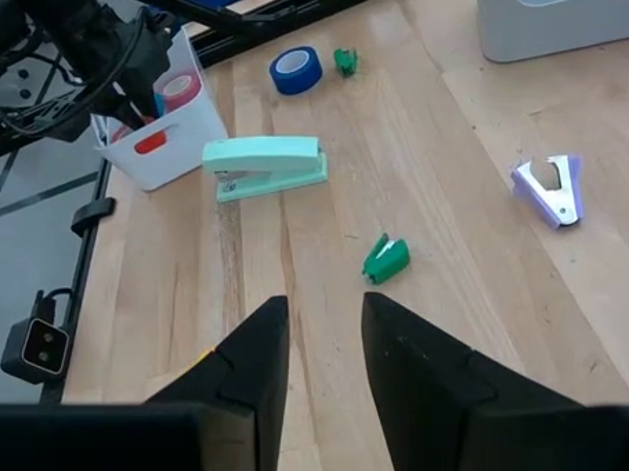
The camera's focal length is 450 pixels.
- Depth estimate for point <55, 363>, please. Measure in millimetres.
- 388 mm
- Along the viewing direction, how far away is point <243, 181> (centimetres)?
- 46 cm
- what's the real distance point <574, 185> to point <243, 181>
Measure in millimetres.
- 288 mm
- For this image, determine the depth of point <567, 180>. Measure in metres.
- 0.34 m
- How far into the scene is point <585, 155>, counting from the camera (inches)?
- 14 in
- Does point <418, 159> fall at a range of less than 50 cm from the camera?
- Yes
